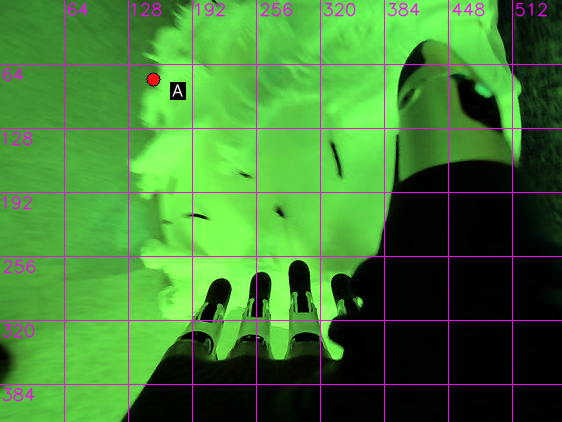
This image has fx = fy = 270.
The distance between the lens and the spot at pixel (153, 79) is 14.0 in.
